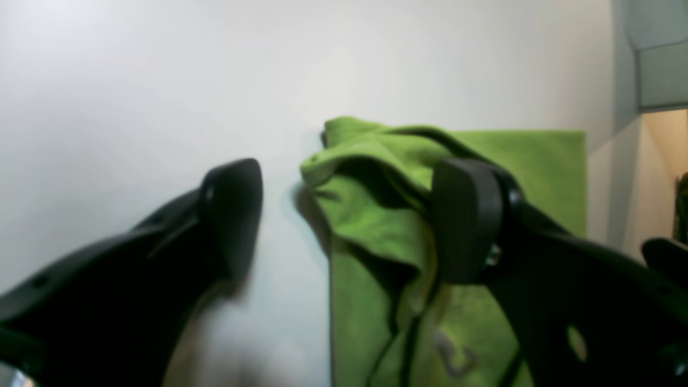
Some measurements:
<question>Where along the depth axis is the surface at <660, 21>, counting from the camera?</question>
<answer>~43.3 centimeters</answer>
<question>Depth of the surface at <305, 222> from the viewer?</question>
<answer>~13.3 centimeters</answer>
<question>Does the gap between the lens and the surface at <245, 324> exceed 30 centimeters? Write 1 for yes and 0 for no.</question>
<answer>0</answer>
